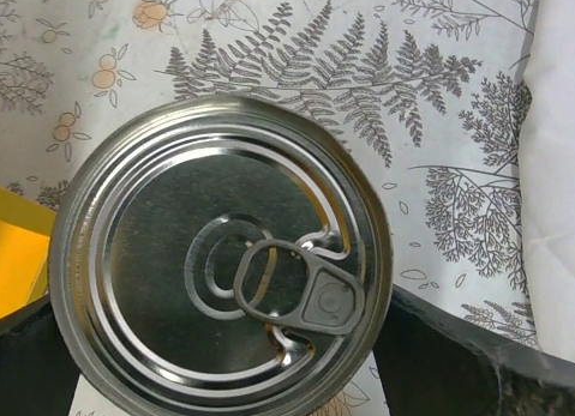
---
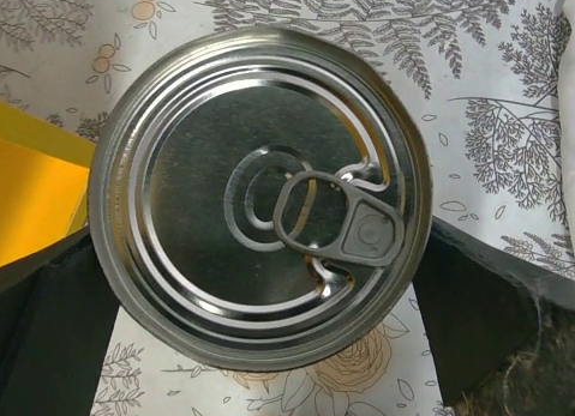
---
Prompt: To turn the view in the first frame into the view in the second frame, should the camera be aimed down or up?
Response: down

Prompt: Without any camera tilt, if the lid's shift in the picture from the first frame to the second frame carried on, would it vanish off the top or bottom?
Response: top

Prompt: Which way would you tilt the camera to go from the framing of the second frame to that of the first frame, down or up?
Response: up

